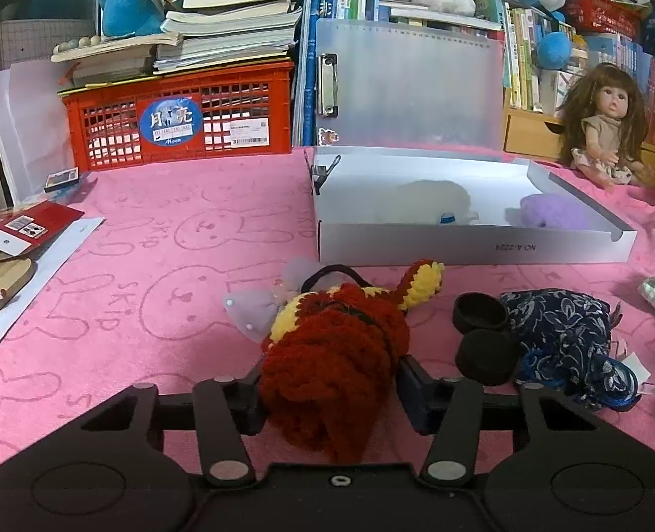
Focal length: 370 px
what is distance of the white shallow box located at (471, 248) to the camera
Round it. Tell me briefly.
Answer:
10 in from the camera.
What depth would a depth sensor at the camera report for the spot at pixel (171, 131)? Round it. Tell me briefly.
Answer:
Somewhere near 21 in.
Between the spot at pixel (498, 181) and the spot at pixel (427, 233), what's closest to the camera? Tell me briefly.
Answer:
The spot at pixel (427, 233) sits closer.
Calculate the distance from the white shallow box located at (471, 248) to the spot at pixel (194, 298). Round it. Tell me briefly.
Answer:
It comes to 8 in.
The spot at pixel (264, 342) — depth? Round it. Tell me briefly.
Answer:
7 in from the camera.
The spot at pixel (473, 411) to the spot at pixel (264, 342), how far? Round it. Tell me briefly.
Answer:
My estimate is 5 in.
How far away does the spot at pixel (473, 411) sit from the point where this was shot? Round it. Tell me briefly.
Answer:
The depth is 3 in.
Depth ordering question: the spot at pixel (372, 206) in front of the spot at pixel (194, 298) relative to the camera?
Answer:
no
